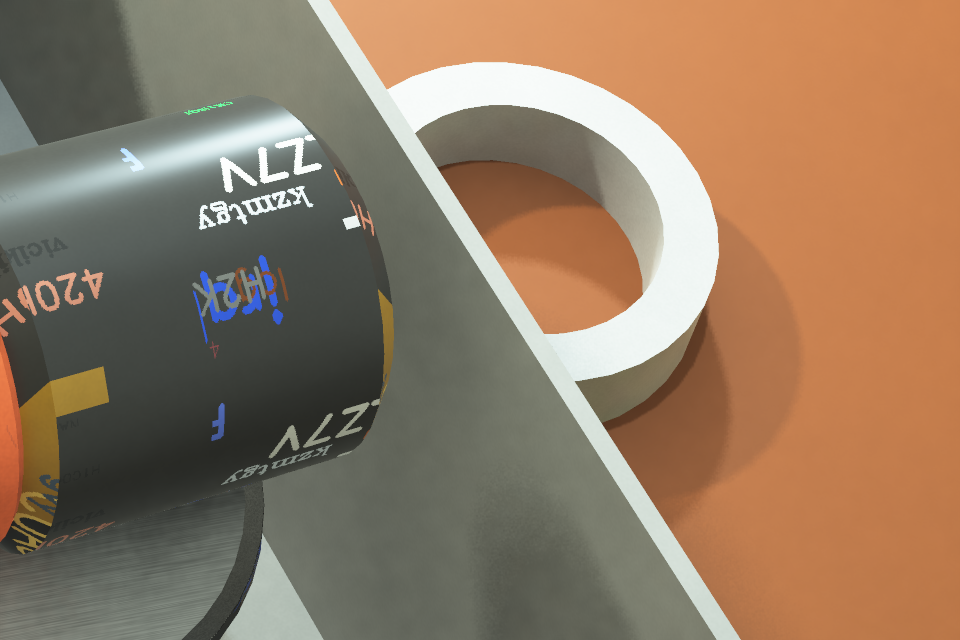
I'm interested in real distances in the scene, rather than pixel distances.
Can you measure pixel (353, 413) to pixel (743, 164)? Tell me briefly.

Around 11.6 inches.

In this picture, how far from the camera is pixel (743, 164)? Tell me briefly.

38.1 inches from the camera.

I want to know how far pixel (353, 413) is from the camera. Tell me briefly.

Depth: 27.4 inches.

